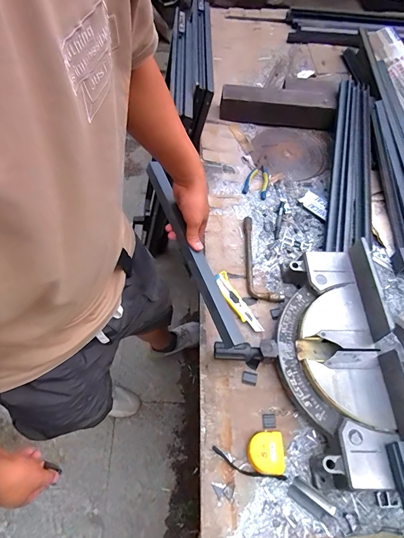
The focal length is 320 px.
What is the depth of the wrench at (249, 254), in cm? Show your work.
Opposite edges: (243, 218), (279, 302)
Actual span across the view ≈ 24.3 cm
Span in the image = √((279 - 243)² + (302 - 218)²) = 91 px
Distance from the camera = focal length · actual span / span in the image = 320 · 24.3 / 91 = 85.5 cm
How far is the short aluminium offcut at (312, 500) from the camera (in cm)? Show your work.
Opposite edges: (292, 479), (333, 516)
Actual span across the view ≈ 10.1 cm
Span in the image = √((333 - 292)² + (516 - 479)²) = 55 px
Distance from the camera = focal length · actual span / span in the image = 320 · 10.1 / 55 = 58.8 cm
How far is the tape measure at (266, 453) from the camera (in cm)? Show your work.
Opposite edges: (266, 430), (266, 474)
Actual span across the view ≈ 8.6 cm
Span in the image = 474 - 430 = 44 px
Distance from the camera = focal length · actual span / span in the image = 320 · 8.6 / 44 = 62.5 cm
